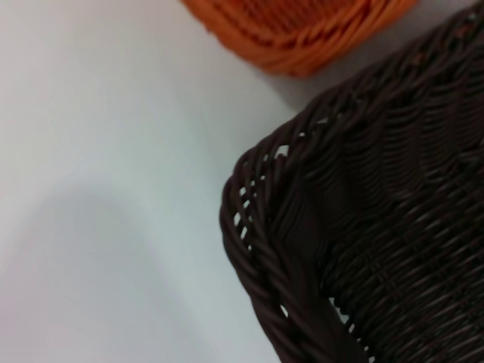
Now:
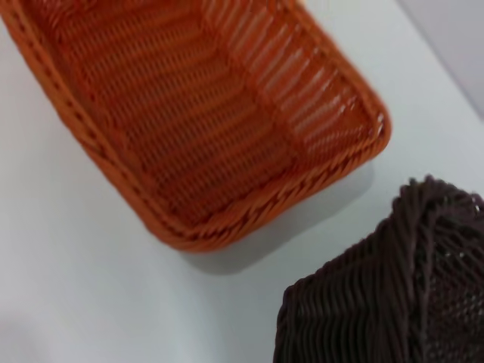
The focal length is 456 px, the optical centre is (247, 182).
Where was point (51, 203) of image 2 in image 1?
[123, 52]
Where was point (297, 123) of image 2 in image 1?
out of view
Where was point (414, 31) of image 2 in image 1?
out of view
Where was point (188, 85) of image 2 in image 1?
out of view
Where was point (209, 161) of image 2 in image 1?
out of view
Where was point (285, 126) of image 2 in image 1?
out of view
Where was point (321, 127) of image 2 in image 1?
out of view
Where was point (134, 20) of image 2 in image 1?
out of view
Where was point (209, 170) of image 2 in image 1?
out of view
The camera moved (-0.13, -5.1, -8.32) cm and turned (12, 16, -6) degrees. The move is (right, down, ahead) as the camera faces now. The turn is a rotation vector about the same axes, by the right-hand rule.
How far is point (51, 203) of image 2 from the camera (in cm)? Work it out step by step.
In image 1: (123, 52)
Lens distortion: small
With the camera's turn undone = (123, 52) rotated by (-12, -16, 6) degrees = (-9, 122)
Shift in y = 122 - 203 = -81 px
Pixels from centre = 122 - 182 = -60 px
Depth = (focal length * move down - pixels from centre * move ahead) / shift = (456 * (-5.1) - (-60) * (-8.32)) / (-81) = (-2325.6 - 499.2) / (-81) = -2824.8 / (-81) = 34.9 cm
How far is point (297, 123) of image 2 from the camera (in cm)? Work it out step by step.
In image 1: out of view, so can't triangulate
Estimated depth ≈ 43.4 cm
